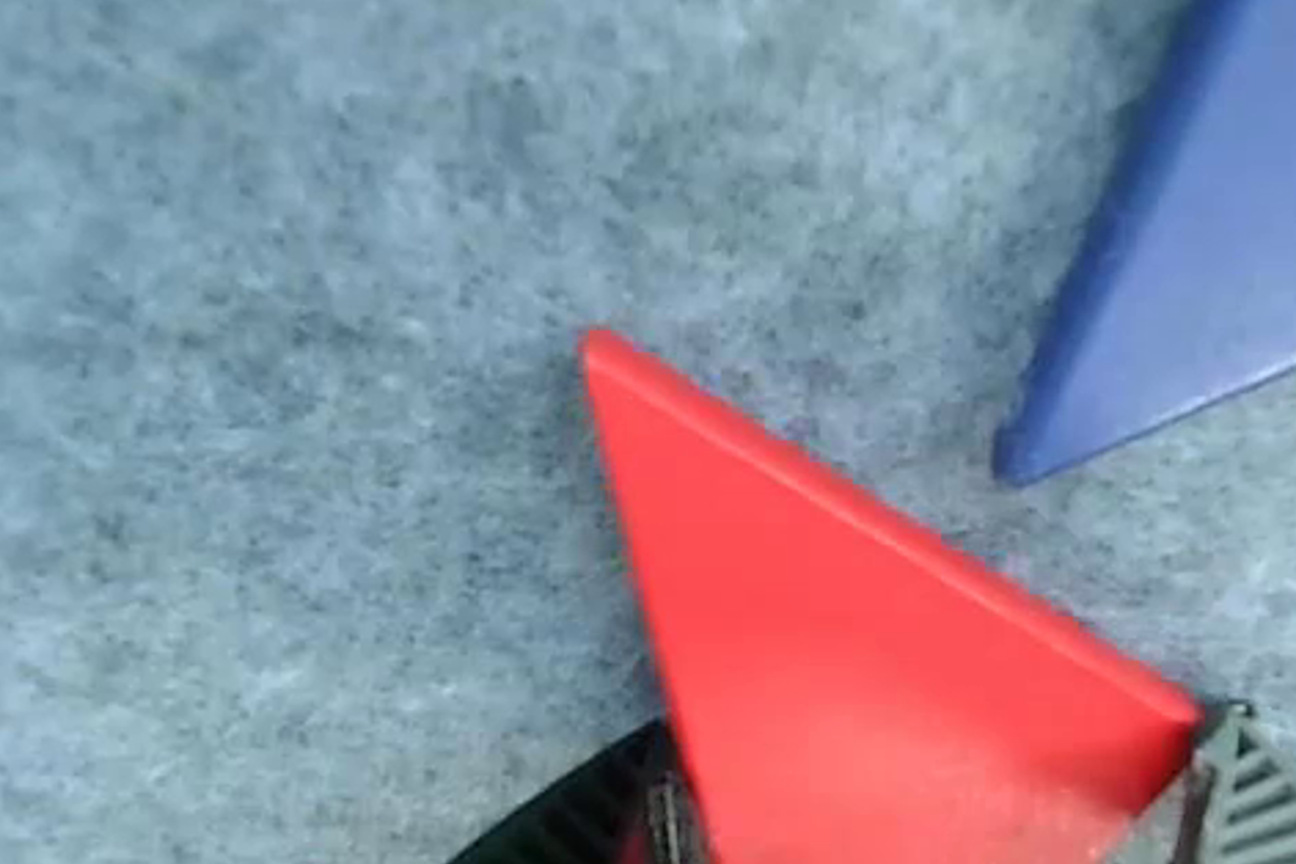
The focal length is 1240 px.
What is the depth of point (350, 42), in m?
0.09
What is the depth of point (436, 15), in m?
0.09
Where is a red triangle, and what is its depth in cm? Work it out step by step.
Position in the image: (920, 752)
Opposite edges: (685, 761), (1112, 650)
Size in the image = √((1112 - 685)² + (761 - 650)²) = 441 px
Physical size ≈ 4.0 cm
Depth = focal length · physical size / size in the image = 1240 · 4.0 / 441 = 11.2 cm
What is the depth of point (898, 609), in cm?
10.6
